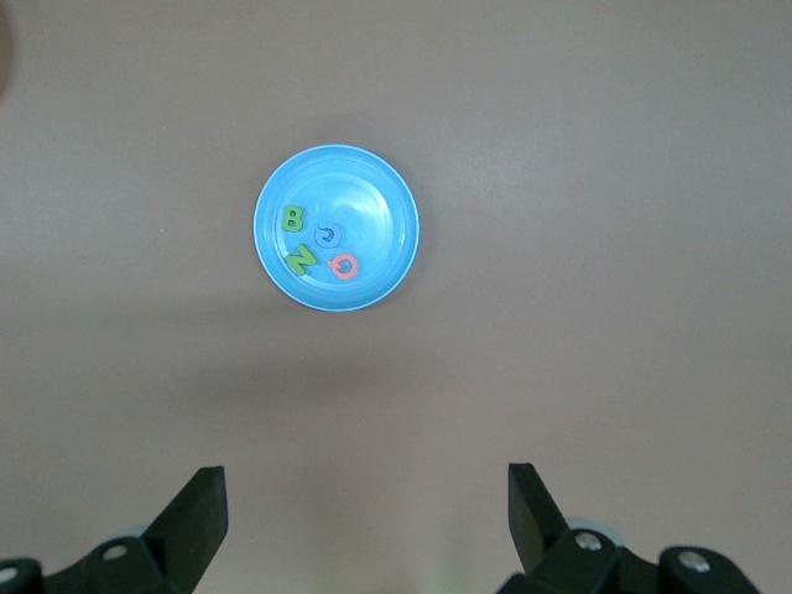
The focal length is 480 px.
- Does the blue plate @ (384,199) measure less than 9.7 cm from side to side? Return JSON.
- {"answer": false}
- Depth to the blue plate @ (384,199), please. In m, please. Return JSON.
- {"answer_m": 0.587}
